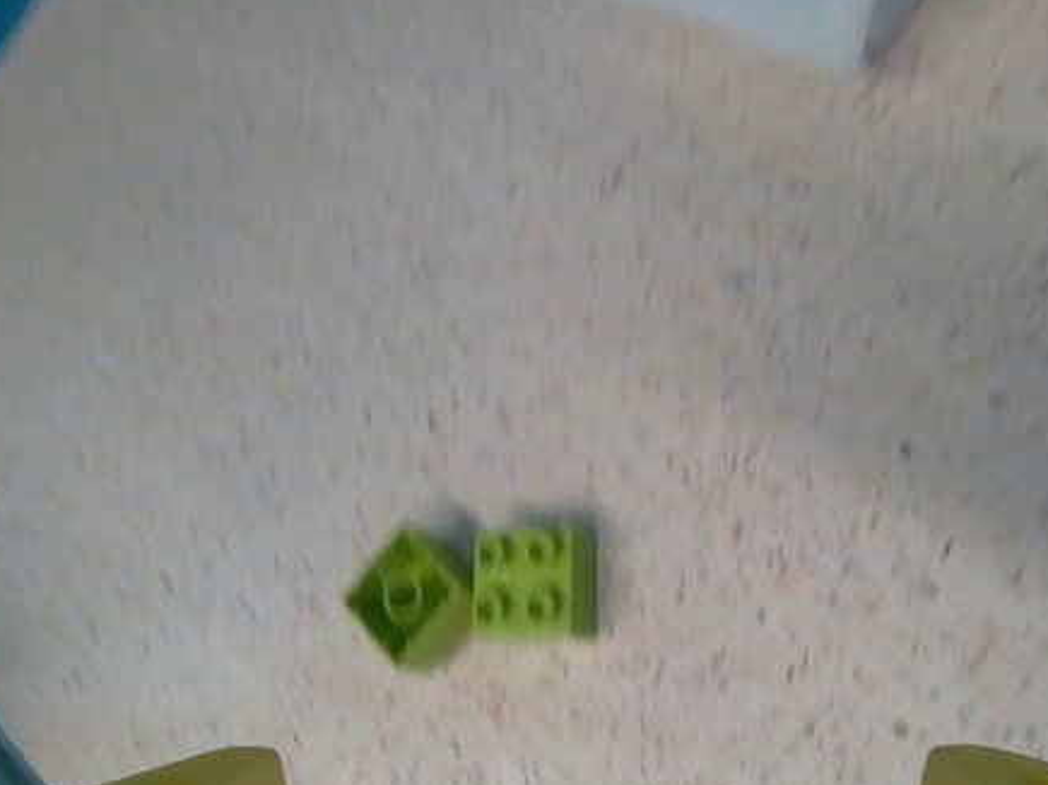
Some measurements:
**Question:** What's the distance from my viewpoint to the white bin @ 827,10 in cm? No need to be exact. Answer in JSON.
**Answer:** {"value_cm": 26}

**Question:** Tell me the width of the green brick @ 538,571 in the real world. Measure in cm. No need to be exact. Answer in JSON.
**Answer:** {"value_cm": 4}

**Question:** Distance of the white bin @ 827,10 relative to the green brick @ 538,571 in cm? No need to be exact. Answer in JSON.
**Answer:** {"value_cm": 18}

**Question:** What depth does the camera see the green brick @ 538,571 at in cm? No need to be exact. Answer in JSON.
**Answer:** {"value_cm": 27}

